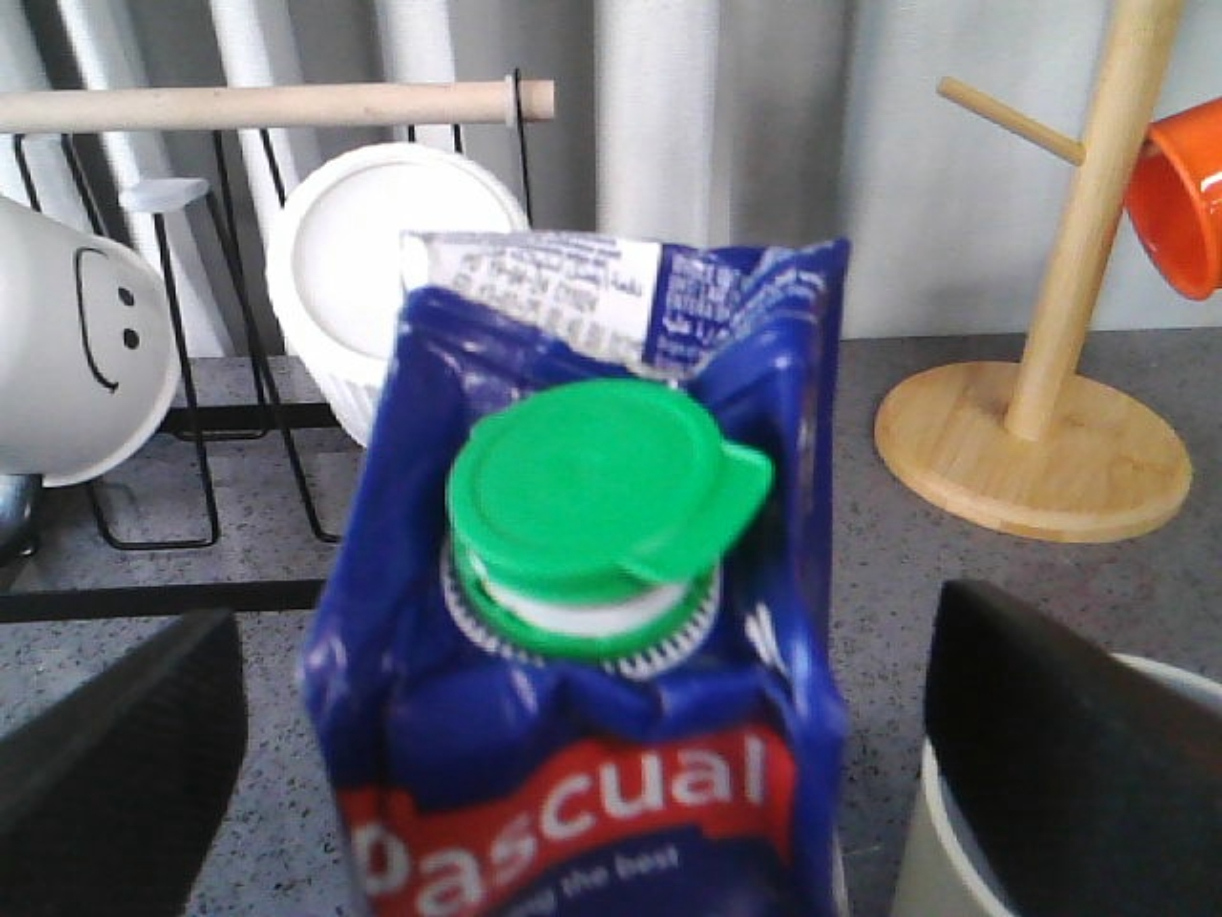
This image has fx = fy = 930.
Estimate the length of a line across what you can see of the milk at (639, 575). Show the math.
Actual size ≈ 5.0 cm
Opposite edges: (333, 573), (830, 577)
Size in pixels = √((830 - 333)² + (577 - 573)²) = 497 px
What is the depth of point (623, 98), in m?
0.435
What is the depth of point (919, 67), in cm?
46.1
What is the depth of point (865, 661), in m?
0.334
